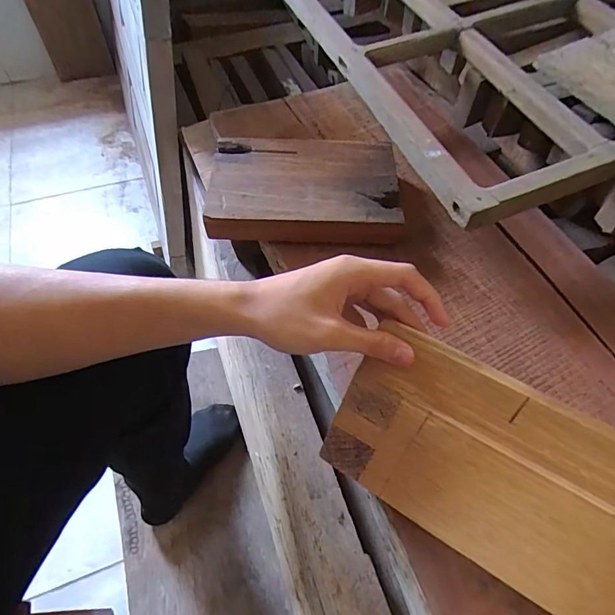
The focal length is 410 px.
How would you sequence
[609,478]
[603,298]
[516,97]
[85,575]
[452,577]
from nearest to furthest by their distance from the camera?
[609,478]
[452,577]
[603,298]
[516,97]
[85,575]

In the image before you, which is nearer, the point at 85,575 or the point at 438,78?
the point at 85,575

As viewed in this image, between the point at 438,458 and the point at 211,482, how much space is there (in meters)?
0.543

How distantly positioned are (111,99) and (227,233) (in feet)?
4.170

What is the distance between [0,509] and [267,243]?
16.04 inches

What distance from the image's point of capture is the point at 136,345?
310 millimetres

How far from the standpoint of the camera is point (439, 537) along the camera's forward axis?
292 mm

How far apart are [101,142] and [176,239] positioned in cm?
76.7

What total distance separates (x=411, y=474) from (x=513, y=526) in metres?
0.071

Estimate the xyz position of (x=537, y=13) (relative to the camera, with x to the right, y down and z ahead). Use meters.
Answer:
(0.314, -0.400, 0.565)

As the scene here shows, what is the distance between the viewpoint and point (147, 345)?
1.032 ft

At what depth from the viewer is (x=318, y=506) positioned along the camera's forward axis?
0.387 meters

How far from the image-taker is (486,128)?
23.77 inches

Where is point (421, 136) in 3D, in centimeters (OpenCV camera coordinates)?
(12.2, -18.3, 44.2)

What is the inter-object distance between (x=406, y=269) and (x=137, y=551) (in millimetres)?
678

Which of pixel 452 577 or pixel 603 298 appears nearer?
pixel 452 577

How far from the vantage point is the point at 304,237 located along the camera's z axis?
47.2cm

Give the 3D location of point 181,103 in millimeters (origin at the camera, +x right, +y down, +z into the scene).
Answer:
(-265, -430, 866)

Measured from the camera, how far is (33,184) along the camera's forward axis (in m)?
1.228

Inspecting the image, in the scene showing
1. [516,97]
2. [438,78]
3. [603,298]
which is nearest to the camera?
[603,298]

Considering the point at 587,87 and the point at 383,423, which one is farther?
the point at 587,87

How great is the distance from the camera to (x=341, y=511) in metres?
0.389

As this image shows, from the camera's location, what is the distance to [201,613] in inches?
24.87
